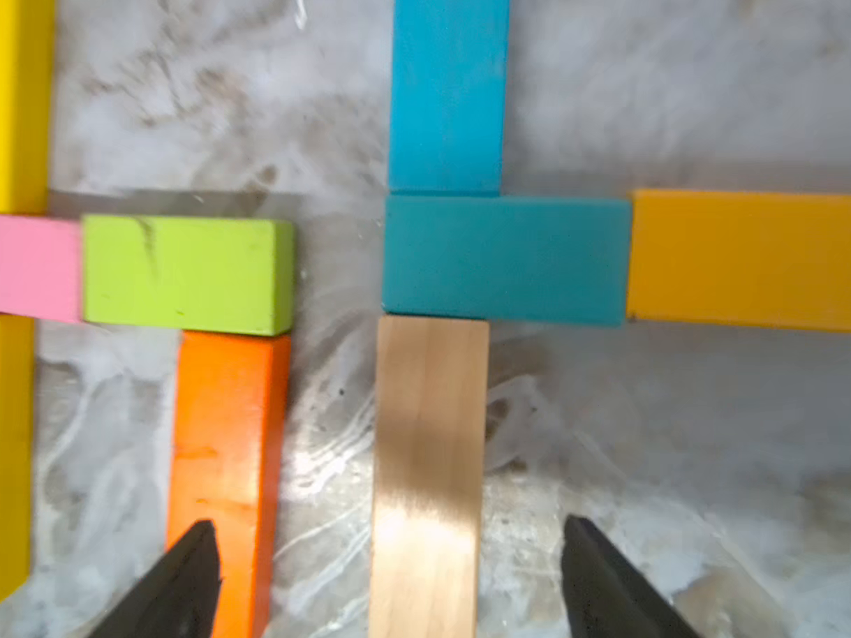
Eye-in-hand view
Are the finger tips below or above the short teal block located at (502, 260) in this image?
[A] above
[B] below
B
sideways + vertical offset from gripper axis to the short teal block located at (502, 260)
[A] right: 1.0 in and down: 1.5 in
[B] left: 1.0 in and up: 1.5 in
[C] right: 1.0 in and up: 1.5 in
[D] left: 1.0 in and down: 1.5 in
C
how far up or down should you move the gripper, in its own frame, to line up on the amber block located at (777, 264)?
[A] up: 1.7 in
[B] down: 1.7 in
A
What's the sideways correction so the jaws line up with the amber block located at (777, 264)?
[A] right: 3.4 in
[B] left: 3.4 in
A
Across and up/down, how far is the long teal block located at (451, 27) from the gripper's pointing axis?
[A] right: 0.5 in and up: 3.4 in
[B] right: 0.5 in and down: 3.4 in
A
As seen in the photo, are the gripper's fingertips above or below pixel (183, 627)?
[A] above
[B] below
A
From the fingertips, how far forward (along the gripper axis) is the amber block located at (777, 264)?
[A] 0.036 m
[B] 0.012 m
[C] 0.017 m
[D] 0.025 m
A
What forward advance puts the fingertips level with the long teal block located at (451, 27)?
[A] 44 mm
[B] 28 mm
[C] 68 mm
C
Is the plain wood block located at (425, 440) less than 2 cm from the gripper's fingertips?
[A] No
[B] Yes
A
